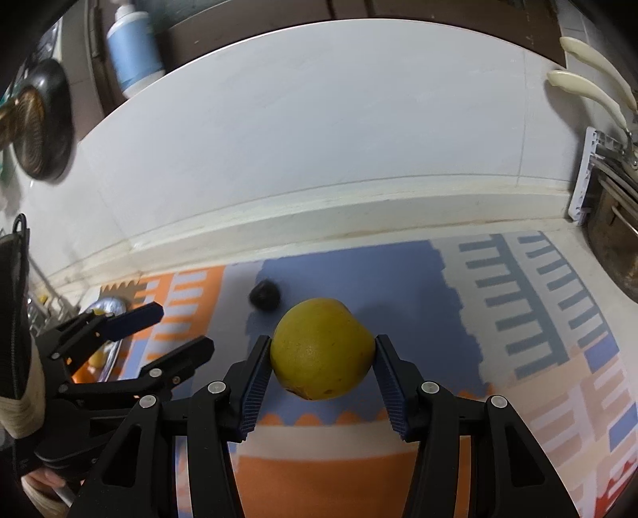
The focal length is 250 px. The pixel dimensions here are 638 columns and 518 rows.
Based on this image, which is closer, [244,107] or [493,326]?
[493,326]

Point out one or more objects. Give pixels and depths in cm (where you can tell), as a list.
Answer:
- dark fruit [264, 295]: 21.7 cm
- large yellow fruit [322, 349]: 9.9 cm
- dark pan [40, 124]
- blue bottle [134, 52]

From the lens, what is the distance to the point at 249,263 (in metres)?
0.28

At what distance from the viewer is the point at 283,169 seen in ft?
0.82

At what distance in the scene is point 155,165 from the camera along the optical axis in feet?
0.75

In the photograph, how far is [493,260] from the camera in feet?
0.72

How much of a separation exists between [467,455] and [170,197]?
0.40m

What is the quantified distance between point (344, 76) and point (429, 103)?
91 mm

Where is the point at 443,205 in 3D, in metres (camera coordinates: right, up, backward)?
(0.143, 0.081, -0.259)

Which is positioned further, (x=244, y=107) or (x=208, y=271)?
(x=208, y=271)

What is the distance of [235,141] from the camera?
0.730 feet

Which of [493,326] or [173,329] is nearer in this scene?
[493,326]

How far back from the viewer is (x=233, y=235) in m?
0.29

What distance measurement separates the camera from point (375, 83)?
18.1 centimetres

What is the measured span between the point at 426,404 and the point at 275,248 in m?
0.26

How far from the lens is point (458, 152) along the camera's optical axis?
0.741 ft

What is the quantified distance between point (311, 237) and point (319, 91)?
16.7 centimetres

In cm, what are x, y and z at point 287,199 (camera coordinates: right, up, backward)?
(-4.1, 8.6, -27.2)
